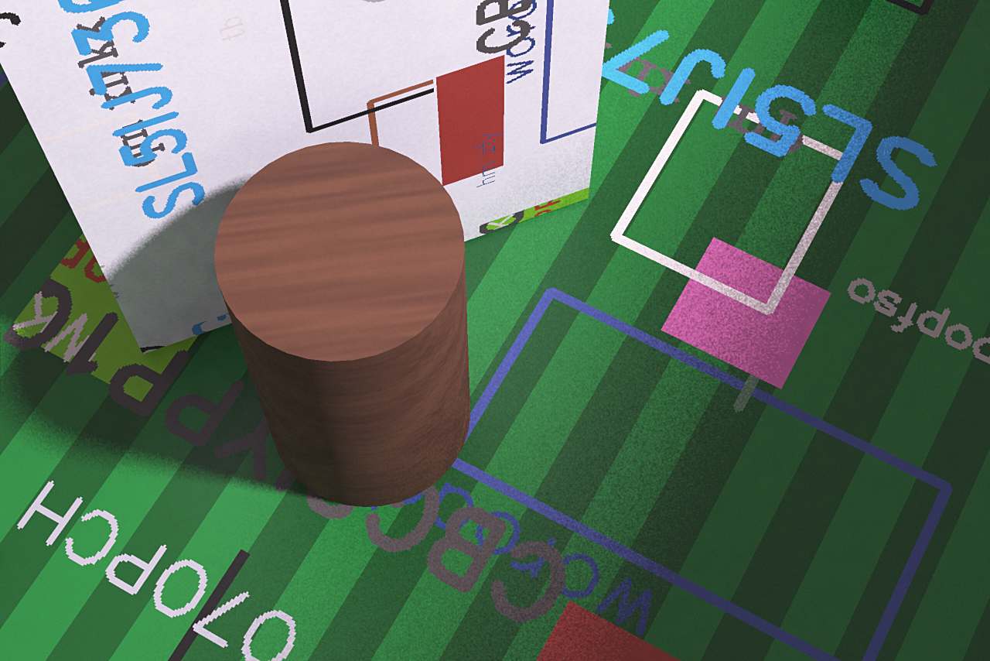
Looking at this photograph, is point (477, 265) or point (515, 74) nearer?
point (515, 74)

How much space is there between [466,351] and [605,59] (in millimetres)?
97

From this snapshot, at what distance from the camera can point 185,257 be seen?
28.0 cm

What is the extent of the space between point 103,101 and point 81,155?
1.3 centimetres

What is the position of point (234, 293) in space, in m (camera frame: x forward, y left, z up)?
(0.237, 0.040, 0.006)

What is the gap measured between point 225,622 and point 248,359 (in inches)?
2.30

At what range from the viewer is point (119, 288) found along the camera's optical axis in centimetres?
28.1

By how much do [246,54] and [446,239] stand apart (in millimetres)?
42

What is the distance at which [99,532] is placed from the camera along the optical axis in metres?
0.290

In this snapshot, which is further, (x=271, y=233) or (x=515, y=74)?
(x=515, y=74)

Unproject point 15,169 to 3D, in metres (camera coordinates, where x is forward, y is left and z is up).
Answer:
(0.325, 0.101, 0.034)

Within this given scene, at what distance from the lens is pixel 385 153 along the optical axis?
0.248 metres

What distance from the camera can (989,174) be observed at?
32.4 cm

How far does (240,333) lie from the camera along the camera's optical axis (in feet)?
0.795

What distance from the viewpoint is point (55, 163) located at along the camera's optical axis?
0.242 meters

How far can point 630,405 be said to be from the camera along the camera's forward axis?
0.301 meters

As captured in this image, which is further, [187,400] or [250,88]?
[187,400]
